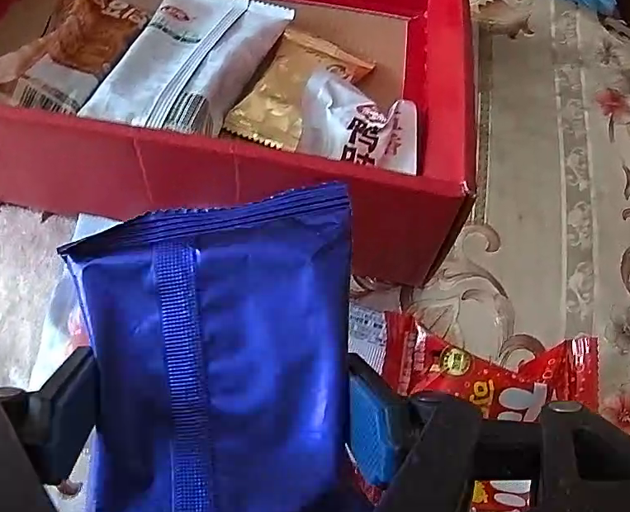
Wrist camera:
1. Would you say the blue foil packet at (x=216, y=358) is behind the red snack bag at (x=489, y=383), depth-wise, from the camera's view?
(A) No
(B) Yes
(A) No
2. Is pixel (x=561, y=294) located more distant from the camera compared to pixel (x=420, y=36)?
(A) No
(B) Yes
(A) No
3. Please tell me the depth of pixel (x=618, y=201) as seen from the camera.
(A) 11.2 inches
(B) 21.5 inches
(A) 11.2 inches
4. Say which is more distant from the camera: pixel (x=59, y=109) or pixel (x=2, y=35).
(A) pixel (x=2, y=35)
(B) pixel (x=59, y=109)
(A) pixel (x=2, y=35)
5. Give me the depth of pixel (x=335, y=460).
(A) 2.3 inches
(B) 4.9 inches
(B) 4.9 inches
